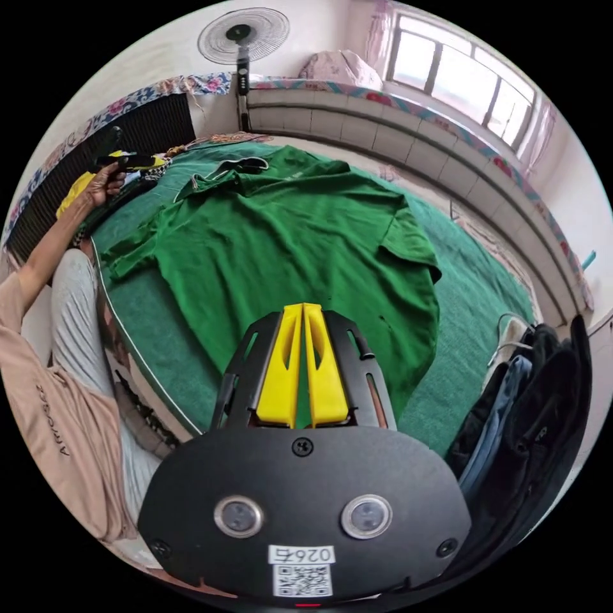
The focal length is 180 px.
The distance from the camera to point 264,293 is 319 mm.
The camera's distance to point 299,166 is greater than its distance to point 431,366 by 223 mm.
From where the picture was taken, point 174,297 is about 299 mm away.
